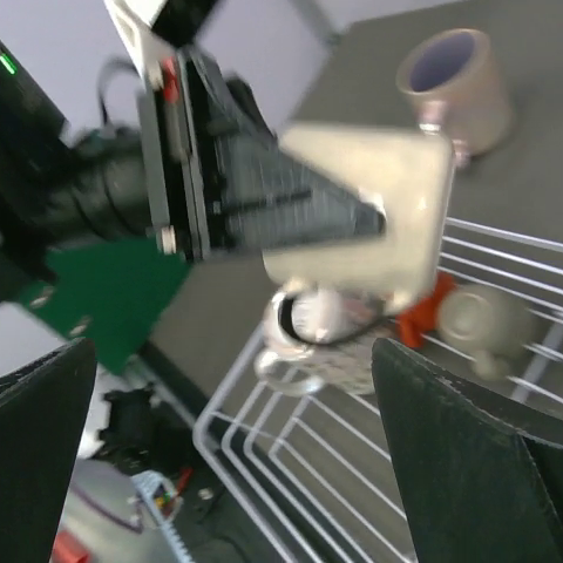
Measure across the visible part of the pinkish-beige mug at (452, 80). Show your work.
True span ≈ 14.1 cm
Opposite edges: (430, 39), (490, 149)
Span in the image = √((490 − 430)² + (149 − 39)²) = 125 px
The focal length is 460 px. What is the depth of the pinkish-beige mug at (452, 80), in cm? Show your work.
Depth = focal length × true span / span in the image = 460 × 14.1 / 125 = 51.9 cm
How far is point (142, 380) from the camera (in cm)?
78.0
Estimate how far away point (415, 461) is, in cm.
11.3
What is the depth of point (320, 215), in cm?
21.1
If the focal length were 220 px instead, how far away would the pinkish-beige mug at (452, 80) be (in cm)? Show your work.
Depth = focal length × true span / span in the image = 220 × 14.1 / 125 = 24.8 cm
